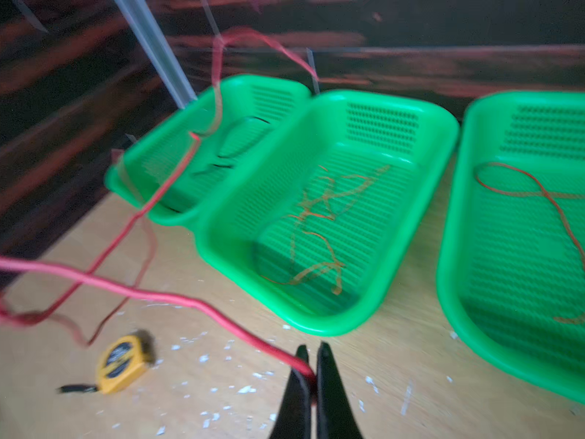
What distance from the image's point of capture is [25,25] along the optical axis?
20.15 inches

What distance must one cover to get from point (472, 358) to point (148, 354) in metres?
0.418

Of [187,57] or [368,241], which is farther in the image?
[187,57]

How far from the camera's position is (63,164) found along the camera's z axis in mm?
609

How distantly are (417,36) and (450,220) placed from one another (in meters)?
0.290

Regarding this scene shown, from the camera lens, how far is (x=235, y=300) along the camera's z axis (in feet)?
1.241

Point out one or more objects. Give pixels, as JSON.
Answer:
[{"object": "thin dark-red wire", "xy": [561, 216]}]

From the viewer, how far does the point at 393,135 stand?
1.394 feet

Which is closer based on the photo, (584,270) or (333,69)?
(584,270)

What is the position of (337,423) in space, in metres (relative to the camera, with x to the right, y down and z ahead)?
(0.012, 0.048, 0.062)

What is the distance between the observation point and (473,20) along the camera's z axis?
1.029 feet

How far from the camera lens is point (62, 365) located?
396mm

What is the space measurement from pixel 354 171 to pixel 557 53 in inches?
12.06

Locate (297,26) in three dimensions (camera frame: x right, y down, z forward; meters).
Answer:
(0.011, -0.334, 0.449)

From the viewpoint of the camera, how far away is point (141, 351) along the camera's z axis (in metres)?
0.356

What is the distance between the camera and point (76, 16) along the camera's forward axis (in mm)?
562

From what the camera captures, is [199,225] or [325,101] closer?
[199,225]

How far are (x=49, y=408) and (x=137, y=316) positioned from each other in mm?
136
